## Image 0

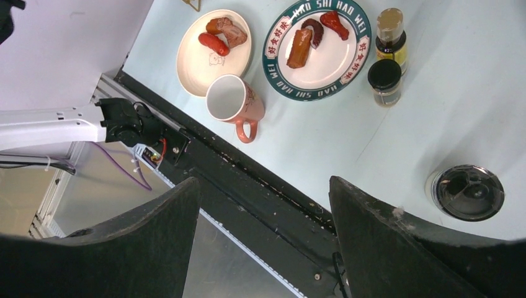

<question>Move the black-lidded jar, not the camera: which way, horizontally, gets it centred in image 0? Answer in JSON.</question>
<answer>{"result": "left"}</answer>
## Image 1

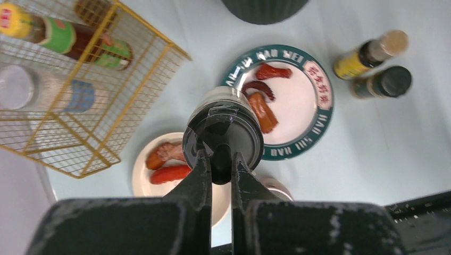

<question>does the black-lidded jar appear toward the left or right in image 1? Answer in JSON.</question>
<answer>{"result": "right"}</answer>
